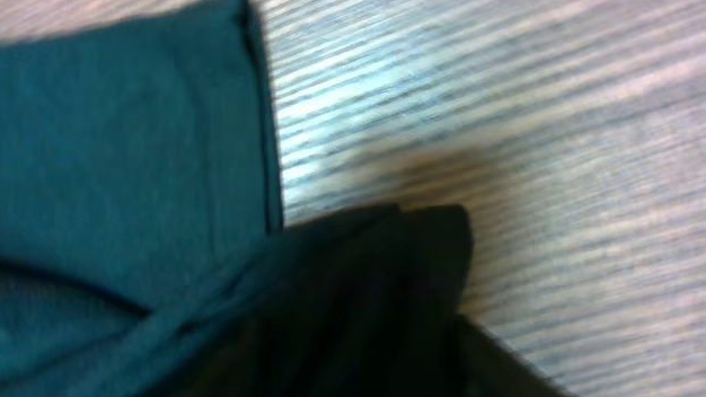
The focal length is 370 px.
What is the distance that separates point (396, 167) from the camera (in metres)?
0.10

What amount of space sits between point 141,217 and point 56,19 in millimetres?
69

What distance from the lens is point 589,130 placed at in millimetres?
97

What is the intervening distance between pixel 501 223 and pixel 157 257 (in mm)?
104

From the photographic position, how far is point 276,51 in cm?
10.7

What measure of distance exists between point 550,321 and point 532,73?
69 millimetres

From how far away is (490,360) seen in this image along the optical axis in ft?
0.22

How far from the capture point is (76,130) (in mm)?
114

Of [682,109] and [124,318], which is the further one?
[124,318]

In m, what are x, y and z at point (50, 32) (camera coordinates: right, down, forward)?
(-0.098, -0.054, 0.116)

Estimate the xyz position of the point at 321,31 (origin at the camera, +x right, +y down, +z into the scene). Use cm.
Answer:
(-0.9, -4.8, 10.4)

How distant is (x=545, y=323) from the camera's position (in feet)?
0.34

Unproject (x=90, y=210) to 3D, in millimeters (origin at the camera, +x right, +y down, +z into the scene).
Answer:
(-83, 4, 115)

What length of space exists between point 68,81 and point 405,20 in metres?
0.10

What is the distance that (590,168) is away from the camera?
0.320ft

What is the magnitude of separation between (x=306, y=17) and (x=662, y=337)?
0.13m

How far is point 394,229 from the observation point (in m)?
0.10

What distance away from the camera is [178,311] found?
115 mm

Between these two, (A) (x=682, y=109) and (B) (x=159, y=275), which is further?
(B) (x=159, y=275)

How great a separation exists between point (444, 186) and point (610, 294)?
54mm
